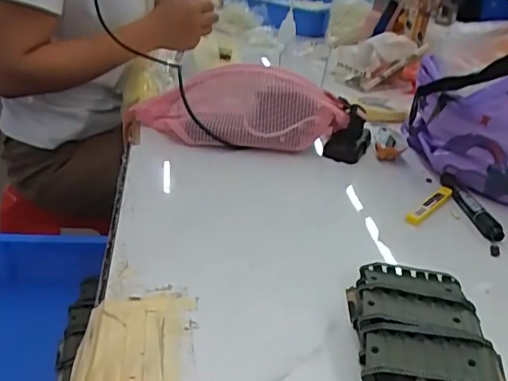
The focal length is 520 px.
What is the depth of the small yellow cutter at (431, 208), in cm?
61.9
